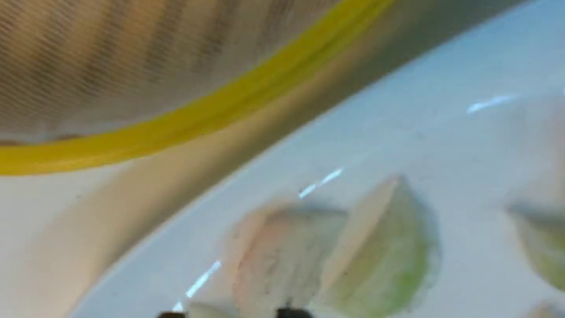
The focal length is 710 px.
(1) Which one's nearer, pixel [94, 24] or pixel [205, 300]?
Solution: Pixel [94, 24]
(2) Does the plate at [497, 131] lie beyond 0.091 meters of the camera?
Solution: Yes
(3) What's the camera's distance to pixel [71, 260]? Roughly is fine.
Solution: 0.22 meters
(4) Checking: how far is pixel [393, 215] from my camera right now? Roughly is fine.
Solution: 0.21 meters
